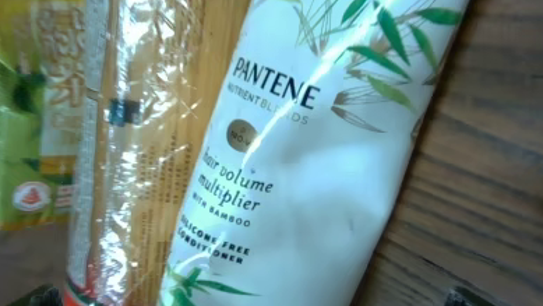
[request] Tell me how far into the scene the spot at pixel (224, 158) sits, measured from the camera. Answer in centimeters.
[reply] 12.7 cm.
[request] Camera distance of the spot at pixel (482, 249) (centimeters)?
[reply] 12.9 cm.
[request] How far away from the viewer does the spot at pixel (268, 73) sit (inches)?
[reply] 4.8 in.
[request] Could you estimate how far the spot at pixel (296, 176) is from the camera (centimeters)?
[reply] 12.2 cm.
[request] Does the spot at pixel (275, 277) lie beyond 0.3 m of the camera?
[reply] No.
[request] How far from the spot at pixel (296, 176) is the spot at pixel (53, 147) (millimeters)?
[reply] 123 mm.
